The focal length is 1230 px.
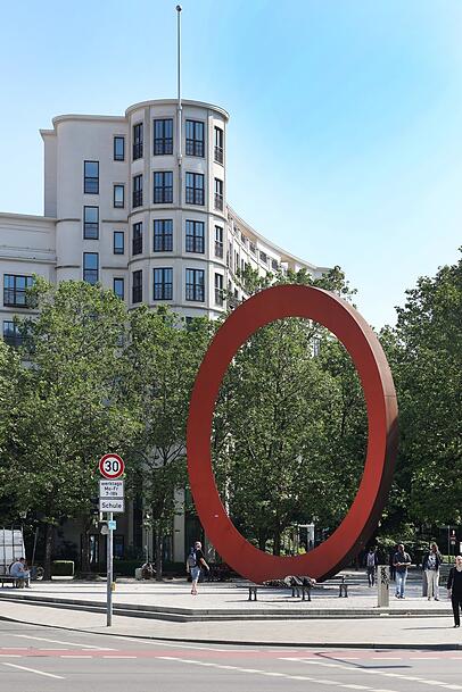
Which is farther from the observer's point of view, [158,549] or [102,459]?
[158,549]

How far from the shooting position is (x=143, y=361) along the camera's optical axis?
62.8 m

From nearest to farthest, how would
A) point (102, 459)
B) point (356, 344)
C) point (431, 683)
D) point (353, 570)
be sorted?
point (431, 683) < point (102, 459) < point (356, 344) < point (353, 570)

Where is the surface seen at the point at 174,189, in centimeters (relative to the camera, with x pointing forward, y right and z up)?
(7856, -360, 1003)

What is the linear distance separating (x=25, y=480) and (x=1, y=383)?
232 inches

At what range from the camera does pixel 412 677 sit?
18219 mm

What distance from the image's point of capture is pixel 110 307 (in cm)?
6350

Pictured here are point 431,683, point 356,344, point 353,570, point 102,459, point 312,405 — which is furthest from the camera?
point 353,570

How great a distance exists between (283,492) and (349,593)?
15403 millimetres

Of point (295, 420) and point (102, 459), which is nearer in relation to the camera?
point (102, 459)

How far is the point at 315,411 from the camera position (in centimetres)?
5659

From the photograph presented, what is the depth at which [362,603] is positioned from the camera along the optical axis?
3491 centimetres

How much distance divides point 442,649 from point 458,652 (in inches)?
27.7

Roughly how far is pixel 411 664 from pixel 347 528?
623 inches

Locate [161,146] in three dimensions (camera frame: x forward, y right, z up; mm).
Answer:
(78812, -4485, 12835)

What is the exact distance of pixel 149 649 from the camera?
23.0 meters

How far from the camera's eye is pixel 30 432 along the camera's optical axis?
5738cm

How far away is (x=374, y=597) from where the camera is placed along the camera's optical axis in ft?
129

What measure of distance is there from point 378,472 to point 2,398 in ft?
87.4

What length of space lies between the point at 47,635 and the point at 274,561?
13517 mm

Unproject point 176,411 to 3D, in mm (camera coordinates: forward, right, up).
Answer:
(60625, -2665, -3254)

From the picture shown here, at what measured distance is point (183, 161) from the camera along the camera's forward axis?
257 ft

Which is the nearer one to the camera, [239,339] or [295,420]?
[239,339]
